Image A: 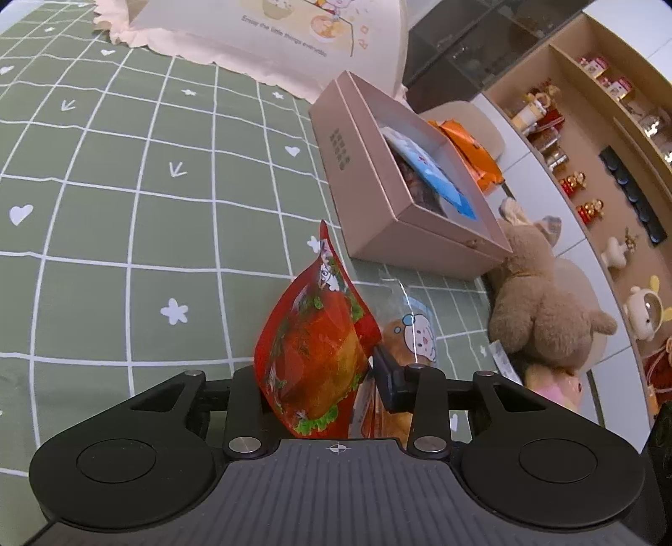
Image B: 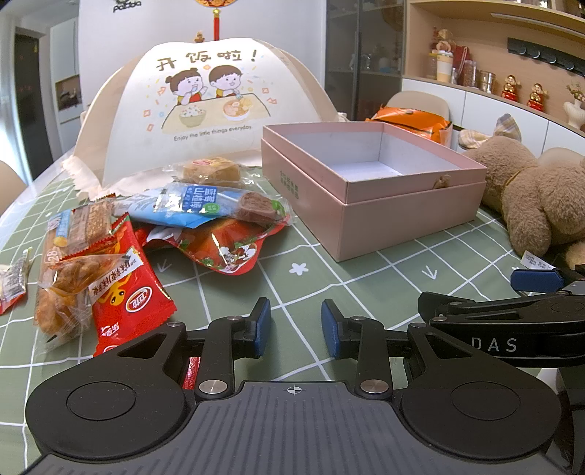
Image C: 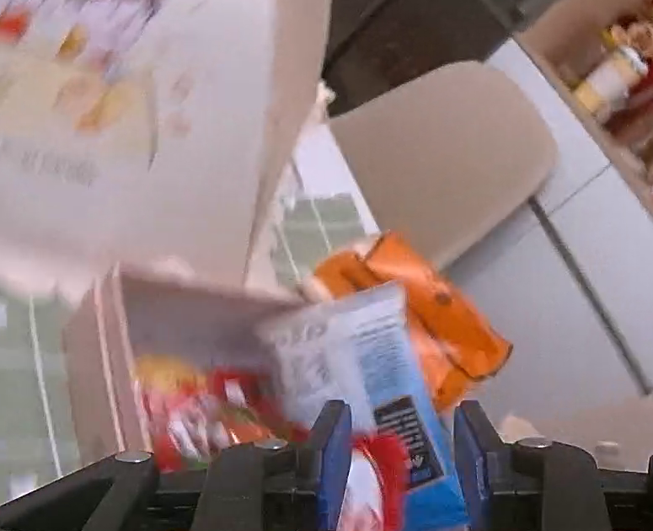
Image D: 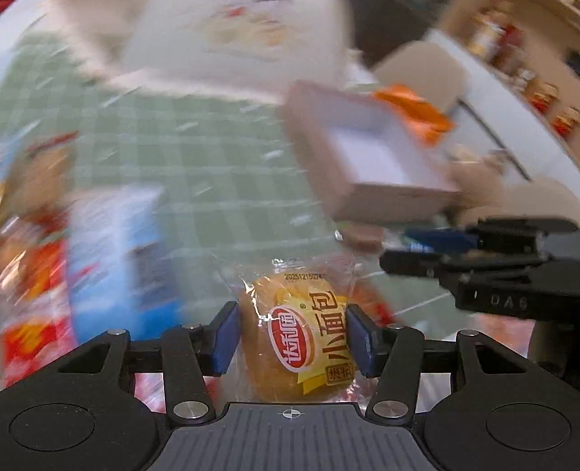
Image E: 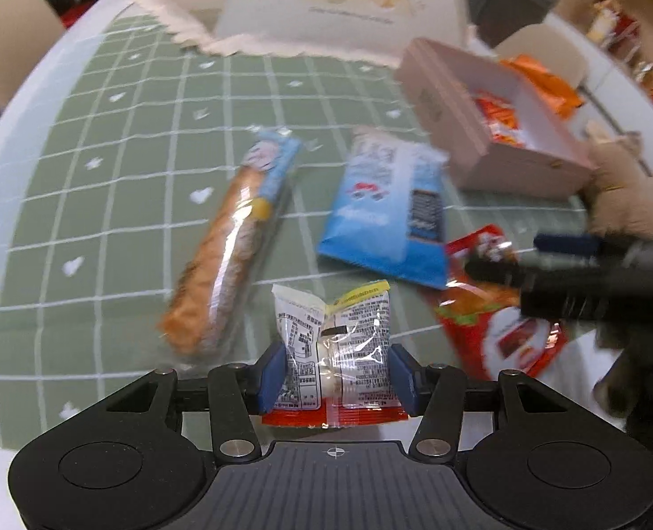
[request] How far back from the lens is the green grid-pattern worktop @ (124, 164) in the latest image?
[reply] Somewhere near 227 mm.
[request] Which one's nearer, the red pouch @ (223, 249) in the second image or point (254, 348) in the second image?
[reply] Point (254, 348) in the second image is closer.
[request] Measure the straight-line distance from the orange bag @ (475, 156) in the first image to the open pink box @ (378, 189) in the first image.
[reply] About 314 mm.
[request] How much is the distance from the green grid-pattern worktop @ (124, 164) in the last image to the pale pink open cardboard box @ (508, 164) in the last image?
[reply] Somewhere around 334 mm.
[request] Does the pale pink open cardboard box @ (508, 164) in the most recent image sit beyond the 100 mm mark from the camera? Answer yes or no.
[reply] Yes.
